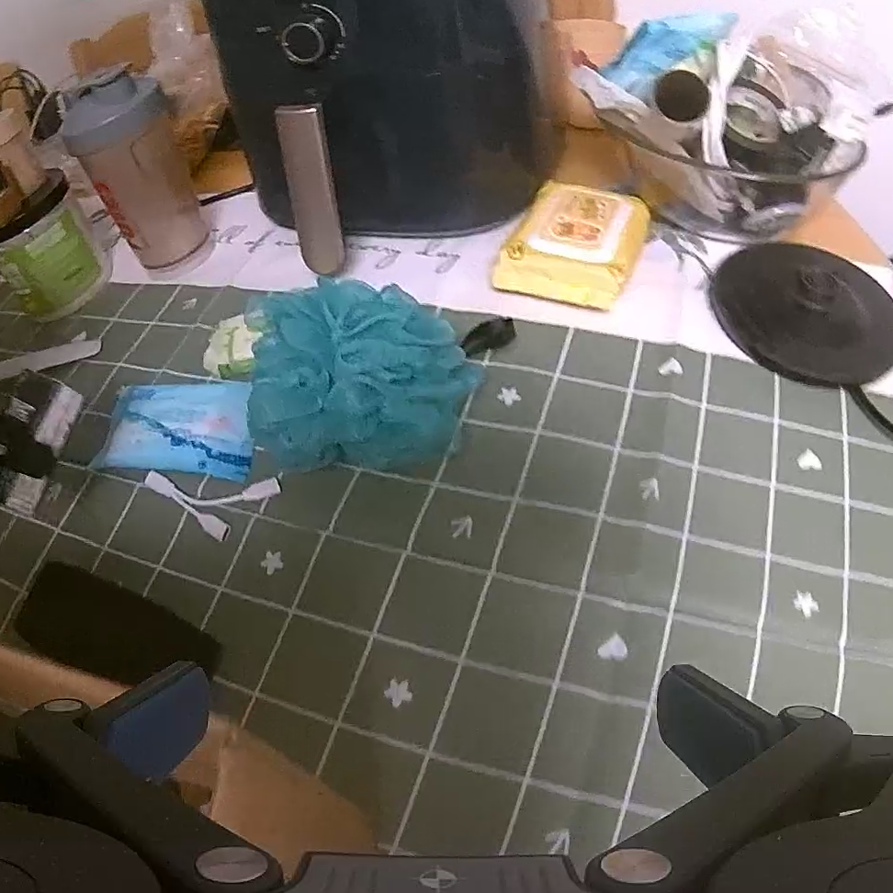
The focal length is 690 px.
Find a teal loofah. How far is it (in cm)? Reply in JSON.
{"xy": [361, 377], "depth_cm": 33.5}
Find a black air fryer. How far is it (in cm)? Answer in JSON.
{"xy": [381, 49], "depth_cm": 38.9}
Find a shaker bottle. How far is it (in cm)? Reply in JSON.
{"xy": [116, 124], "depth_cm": 42.8}
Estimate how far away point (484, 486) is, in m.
0.395
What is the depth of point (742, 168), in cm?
39.9
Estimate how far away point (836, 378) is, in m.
0.389
